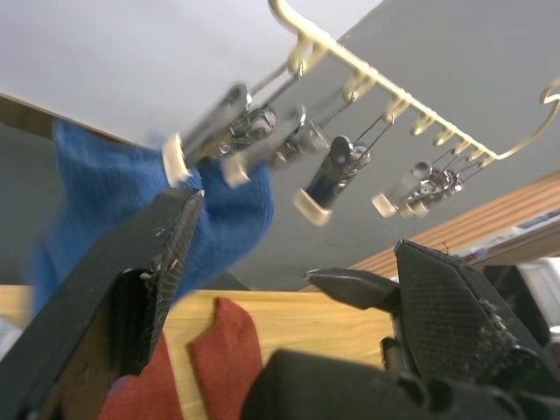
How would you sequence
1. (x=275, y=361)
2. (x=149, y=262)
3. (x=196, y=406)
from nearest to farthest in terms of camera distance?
(x=275, y=361), (x=149, y=262), (x=196, y=406)

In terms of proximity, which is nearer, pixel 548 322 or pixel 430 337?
pixel 430 337

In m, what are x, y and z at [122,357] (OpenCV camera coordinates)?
(-0.030, 0.029, 0.067)

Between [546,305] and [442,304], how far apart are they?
0.11m

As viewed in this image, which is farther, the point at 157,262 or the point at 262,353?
the point at 262,353

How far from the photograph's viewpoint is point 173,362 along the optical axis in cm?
28.5

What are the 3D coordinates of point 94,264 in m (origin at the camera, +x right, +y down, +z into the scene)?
(-0.033, 0.010, 0.062)

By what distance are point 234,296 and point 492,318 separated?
1.114 ft

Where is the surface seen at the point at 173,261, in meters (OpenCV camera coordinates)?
(-0.022, 0.011, 0.071)

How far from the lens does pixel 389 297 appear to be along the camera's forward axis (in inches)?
7.98

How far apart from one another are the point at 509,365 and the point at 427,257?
0.107ft

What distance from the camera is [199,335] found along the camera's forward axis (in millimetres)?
319

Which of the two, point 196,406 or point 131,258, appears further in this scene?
point 196,406

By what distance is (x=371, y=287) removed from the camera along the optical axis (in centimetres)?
20.2

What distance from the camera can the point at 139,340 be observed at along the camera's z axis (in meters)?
0.07

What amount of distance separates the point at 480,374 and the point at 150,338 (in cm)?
6.4

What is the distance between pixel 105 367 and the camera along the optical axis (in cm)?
6.0

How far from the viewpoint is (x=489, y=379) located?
0.06m

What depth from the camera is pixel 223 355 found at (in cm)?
31.6

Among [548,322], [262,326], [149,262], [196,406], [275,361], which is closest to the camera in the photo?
[275,361]

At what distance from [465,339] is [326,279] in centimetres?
13.0

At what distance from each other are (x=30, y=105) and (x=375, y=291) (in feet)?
3.12

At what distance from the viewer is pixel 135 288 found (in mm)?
62
